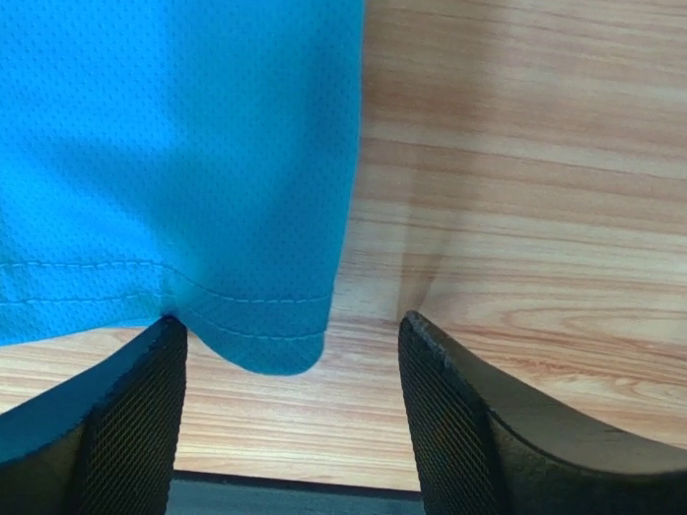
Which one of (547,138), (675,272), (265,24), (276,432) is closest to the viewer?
(265,24)

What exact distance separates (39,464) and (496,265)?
106mm

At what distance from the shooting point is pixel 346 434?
0.180m

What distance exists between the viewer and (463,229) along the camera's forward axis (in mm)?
139

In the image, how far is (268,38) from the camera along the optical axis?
106 millimetres

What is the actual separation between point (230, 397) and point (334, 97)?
9.0 cm

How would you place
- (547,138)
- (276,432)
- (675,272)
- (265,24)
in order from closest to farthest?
(265,24) → (547,138) → (675,272) → (276,432)

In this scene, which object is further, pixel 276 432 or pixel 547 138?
pixel 276 432

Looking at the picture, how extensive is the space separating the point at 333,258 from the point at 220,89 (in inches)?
1.62

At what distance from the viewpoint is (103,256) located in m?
0.132

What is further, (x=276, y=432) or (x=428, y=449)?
(x=276, y=432)

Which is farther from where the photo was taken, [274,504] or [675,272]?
[274,504]

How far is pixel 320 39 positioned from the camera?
107 millimetres

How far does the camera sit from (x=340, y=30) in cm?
10.6

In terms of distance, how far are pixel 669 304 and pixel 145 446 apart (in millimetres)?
124

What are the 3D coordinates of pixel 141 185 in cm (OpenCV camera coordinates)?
(-3.9, -1.4, 12.1)

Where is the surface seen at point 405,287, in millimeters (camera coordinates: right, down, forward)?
(14, 7, 148)

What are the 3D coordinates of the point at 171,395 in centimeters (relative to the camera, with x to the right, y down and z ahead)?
(-3.4, 2.8, 12.5)

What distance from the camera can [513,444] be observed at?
0.247 feet

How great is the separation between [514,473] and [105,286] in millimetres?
96

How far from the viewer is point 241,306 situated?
132mm

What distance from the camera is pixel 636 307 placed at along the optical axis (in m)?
0.156
